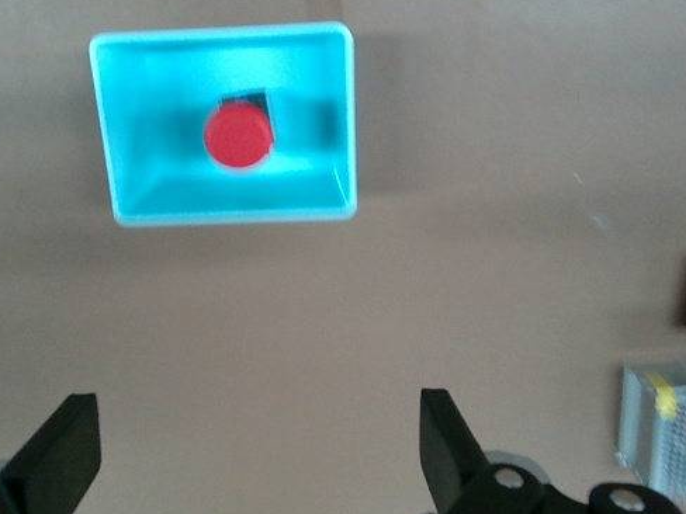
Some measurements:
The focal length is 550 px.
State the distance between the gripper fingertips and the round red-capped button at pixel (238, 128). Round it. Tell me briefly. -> It's 17 centimetres.
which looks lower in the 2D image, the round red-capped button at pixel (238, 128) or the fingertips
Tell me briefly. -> The fingertips are lower in the 2D image.
